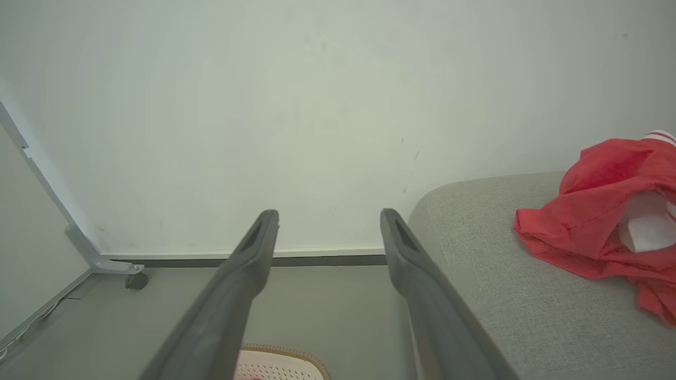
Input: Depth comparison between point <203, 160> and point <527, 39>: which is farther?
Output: Point <203, 160>
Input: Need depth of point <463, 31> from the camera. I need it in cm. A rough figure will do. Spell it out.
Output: Forty-seven centimetres
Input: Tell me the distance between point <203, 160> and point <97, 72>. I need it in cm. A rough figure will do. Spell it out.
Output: Thirty-two centimetres
